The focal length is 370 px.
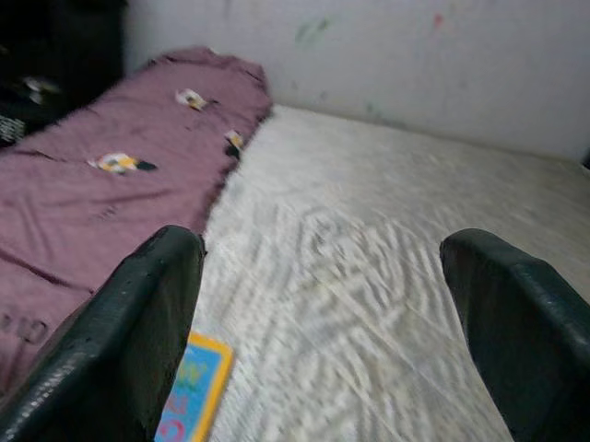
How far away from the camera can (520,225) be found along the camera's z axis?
2.991 feet

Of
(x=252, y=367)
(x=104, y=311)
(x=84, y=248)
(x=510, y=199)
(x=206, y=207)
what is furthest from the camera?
(x=510, y=199)

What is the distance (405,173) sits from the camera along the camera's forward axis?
1063 millimetres

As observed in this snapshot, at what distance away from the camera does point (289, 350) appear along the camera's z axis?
500 millimetres

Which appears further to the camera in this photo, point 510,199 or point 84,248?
point 510,199

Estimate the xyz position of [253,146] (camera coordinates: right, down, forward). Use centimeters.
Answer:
(-11.6, -19.6, 105.0)

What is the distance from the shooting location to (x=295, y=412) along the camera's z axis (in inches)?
16.89

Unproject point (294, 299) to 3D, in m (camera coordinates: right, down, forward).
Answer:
(0.000, 0.128, 0.580)

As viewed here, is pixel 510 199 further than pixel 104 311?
Yes

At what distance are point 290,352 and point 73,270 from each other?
1.061 feet

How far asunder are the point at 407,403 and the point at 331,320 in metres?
0.15

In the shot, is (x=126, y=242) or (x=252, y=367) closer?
(x=252, y=367)

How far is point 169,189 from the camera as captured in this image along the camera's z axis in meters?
0.74

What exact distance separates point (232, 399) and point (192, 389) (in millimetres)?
48

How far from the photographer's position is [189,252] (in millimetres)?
91

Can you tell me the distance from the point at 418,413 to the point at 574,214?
2.842 ft

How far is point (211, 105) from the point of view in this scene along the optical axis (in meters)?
1.19

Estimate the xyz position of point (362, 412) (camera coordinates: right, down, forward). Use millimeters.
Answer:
(80, 231, 441)

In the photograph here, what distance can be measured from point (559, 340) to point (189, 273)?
0.07 m

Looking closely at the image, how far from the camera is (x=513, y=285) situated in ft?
0.24

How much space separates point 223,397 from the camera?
1.417 ft

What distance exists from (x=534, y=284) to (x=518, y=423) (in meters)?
0.03

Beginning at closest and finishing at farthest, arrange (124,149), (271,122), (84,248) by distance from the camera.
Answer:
(84,248) < (124,149) < (271,122)
